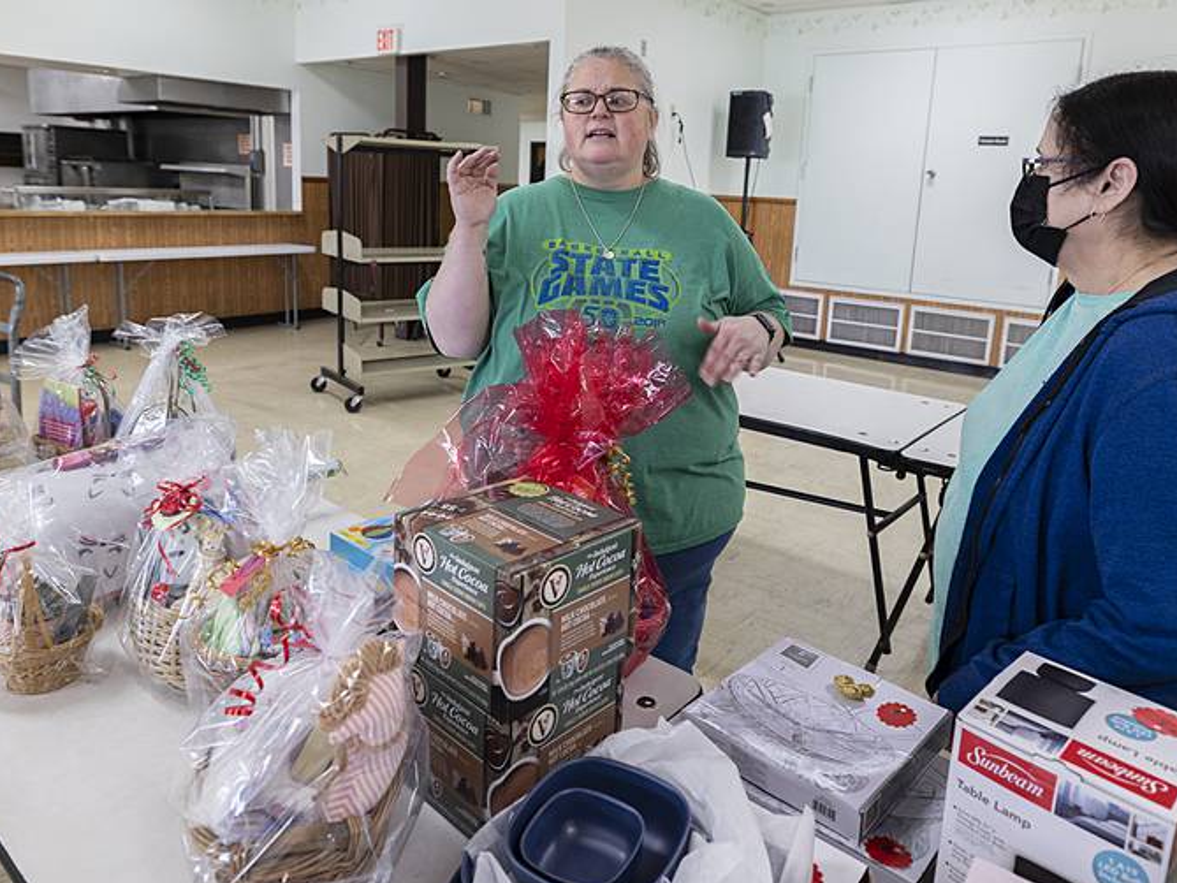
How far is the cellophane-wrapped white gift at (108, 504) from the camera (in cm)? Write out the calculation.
Edge pixels: (0, 536), (233, 459)
Actual size ≈ 35.2 cm
Size in pixels = sqrt((233 - 0)^2 + (536 - 459)^2) = 245 px
Focal length ≈ 890 px
Distance = focal length * actual size / size in pixels = 890 * 35.2 / 245 = 127.9 cm
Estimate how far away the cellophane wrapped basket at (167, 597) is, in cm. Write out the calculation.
Edge pixels: (212, 475), (148, 679)
Actual size ≈ 25.7 cm
Size in pixels = sqrt((212 - 148)^2 + (679 - 475)^2) = 214 px
Distance = focal length * actual size / size in pixels = 890 * 25.7 / 214 = 106.9 cm
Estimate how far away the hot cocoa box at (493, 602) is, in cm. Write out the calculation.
Edge pixels: (396, 605), (636, 605)
Actual size ≈ 21.6 cm
Size in pixels = 636 - 396 = 240 px
Distance = focal length * actual size / size in pixels = 890 * 21.6 / 240 = 80.1 cm
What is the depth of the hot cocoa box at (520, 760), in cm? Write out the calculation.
Edge pixels: (413, 692), (623, 693)
Actual size ≈ 19.8 cm
Size in pixels = sqrt((623 - 413)^2 + (693 - 692)^2) = 210 px
Distance = focal length * actual size / size in pixels = 890 * 19.8 / 210 = 83.9 cm
